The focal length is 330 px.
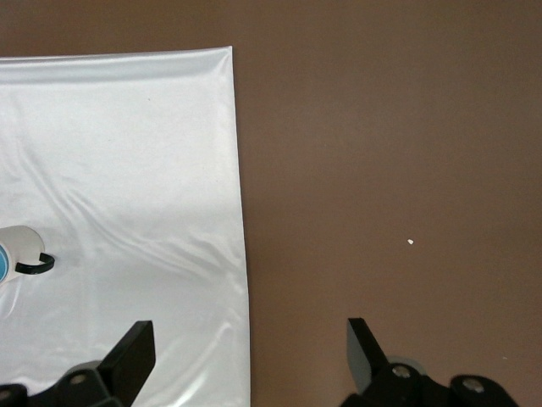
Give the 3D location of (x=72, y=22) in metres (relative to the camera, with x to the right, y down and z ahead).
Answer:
(-0.340, -0.309, 0.551)

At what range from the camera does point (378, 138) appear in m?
0.570

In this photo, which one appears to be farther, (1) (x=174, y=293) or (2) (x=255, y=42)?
(1) (x=174, y=293)

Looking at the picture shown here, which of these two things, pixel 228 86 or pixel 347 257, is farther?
pixel 347 257

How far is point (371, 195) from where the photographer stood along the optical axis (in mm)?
582

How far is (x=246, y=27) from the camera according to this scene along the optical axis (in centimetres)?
54.9

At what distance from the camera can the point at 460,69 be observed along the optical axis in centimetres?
55.4

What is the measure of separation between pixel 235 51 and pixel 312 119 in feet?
0.570

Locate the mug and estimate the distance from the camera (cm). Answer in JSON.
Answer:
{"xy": [22, 244], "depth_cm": 53.7}

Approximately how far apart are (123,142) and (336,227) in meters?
0.407

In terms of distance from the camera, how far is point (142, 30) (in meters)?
0.551

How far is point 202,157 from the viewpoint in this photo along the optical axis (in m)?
0.575

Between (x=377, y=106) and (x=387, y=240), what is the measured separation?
237 mm

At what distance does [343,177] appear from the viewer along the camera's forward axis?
1.899 ft

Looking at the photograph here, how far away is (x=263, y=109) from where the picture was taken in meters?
0.566

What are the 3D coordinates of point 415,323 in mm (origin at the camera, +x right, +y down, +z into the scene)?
(267, 222, 610)

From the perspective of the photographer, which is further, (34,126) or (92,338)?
(92,338)

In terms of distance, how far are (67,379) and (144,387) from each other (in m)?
0.635
